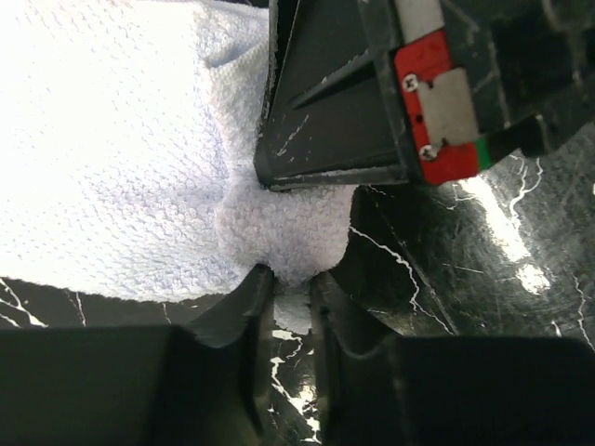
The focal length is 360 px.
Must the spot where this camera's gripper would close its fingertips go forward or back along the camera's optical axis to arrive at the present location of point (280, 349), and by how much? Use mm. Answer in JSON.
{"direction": "forward", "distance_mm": 19}

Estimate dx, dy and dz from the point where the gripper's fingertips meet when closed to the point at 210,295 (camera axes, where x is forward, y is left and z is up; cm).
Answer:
(2.2, 4.0, -1.3)

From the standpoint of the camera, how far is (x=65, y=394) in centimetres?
3.0

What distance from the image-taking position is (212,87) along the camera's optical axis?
0.128 m

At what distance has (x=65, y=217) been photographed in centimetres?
15.6

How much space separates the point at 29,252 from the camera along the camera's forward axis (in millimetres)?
158

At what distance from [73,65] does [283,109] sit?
96mm

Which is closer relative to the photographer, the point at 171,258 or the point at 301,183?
the point at 301,183

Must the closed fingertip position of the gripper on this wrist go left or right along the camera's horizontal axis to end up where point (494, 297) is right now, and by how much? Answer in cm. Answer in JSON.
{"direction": "right", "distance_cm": 7.7}

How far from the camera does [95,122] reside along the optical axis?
14.7 centimetres

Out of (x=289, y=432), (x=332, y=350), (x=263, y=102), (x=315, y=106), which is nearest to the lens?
(x=332, y=350)

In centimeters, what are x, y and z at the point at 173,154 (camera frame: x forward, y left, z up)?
(14.4, 5.0, 2.9)

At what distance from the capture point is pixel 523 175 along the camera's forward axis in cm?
12.5

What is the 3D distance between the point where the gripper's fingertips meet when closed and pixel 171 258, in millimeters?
52

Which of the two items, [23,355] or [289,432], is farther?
[289,432]

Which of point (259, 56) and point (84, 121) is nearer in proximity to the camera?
point (259, 56)

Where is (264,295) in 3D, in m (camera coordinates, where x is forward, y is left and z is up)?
(0.106, 0.010, -0.020)

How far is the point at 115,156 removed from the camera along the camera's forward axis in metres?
0.149

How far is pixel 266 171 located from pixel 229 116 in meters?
0.025

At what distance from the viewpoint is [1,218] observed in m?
0.159

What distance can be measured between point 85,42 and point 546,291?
199mm

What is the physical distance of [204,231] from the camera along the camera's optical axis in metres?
0.144

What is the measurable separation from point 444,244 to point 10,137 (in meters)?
0.185

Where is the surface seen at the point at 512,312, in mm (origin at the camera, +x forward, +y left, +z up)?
(137, -82, -33)

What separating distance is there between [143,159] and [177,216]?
2.7cm

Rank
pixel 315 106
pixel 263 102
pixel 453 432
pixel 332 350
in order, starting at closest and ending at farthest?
pixel 453 432 < pixel 332 350 < pixel 315 106 < pixel 263 102
